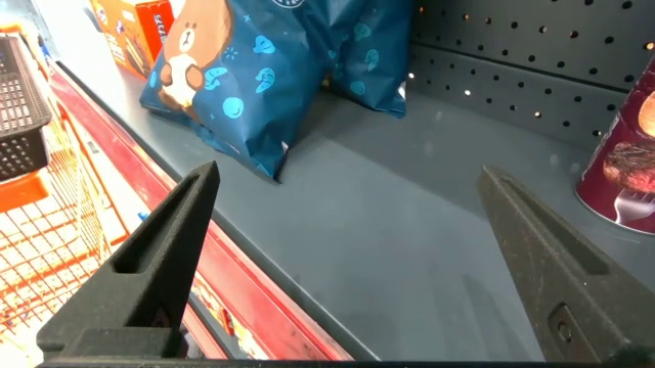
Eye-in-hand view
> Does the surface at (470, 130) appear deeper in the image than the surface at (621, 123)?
Yes.
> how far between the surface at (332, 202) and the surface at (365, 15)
19.6 centimeters.
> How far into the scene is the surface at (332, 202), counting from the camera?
27.6 centimeters.
